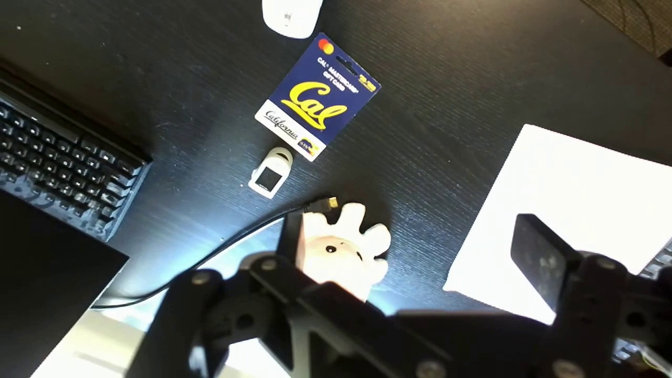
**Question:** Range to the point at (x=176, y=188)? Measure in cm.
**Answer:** About 54.5 centimeters.

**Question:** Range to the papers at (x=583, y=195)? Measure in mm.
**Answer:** About 503 millimeters.

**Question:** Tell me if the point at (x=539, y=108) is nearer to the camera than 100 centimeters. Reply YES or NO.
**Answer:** YES.

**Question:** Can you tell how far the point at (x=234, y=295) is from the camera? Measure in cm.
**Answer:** About 11.1 centimeters.

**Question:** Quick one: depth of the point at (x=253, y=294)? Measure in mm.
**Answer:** About 111 millimeters.

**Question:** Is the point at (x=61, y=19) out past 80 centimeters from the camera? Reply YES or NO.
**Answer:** NO.

